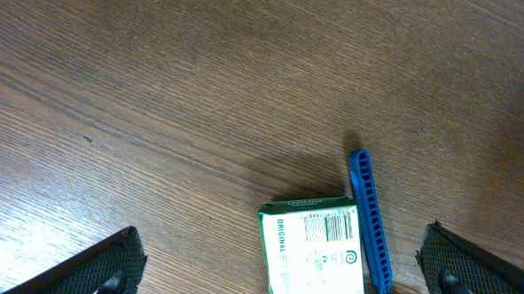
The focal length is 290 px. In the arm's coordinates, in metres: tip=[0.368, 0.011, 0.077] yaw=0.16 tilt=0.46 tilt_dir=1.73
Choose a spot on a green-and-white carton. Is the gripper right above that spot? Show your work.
Green-and-white carton: pixel (310, 233)
Where the gripper would land: (283, 195)
Error right in the image ≈ 0.016 m
Error up in the image ≈ -0.016 m
Image right, in the arm's axes = (cos(yaw), sin(yaw)) = (cos(0.16), sin(0.16)) = (0.987, 0.159)
Image up, in the arm's axes = (-sin(yaw), cos(yaw)) = (-0.159, 0.987)
Move = error right × image right + error up × image up = 0.016 × (0.987, 0.159) + (-0.016) × (-0.159, 0.987) = (0.018, -0.013) m
Goal = tip + move = (0.368, 0.011) + (0.018, -0.013) = (0.386, -0.002) m
Length of the move = √(0.018² + (-0.013)²) = 0.022 m
Lined up (within 0.02 m)? 0.022 ≥ 0.02, so no
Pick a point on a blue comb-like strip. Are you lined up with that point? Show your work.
Blue comb-like strip: pixel (359, 157)
Where the gripper would land: (283, 195)
Error right in the image ≈ 0.046 m
Error up in the image ≈ 0.024 m
Image right, in the arm's axes = (cos(yaw), sin(yaw)) = (cos(0.16), sin(0.16)) = (0.987, 0.159)
Image up, in the arm's axes = (-sin(yaw), cos(yaw)) = (-0.159, 0.987)
Move = error right × image right + error up × image up = 0.046 × (0.987, 0.159) + 0.024 × (-0.159, 0.987) = (0.042, 0.031) m
Goal = tip + move = (0.368, 0.011) + (0.042, 0.031) = (0.410, 0.042) m
Length of the move = √(0.042² + 0.031²) = 0.052 m
Lined up (within 0.02 m)? 0.052 ≥ 0.02, so no
